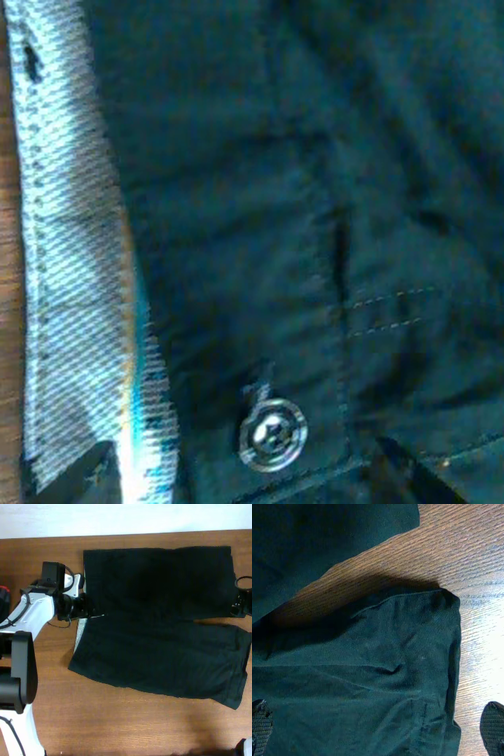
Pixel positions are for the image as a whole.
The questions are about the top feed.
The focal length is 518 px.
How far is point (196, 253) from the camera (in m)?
0.103
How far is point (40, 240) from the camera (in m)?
0.091
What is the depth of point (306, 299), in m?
0.116
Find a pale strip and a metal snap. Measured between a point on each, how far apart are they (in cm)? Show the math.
Pale strip: pixel (64, 283), depth ≈ 9.3 cm
Metal snap: pixel (272, 434), depth ≈ 11.1 cm
Difference across the image ≈ 5.0 cm
Depth difference = 11.1 − 9.3 = 1.8 cm
Total distance = √(difference across the image² + depth difference²) = √(5.0² + 1.8²) = 5.3 cm
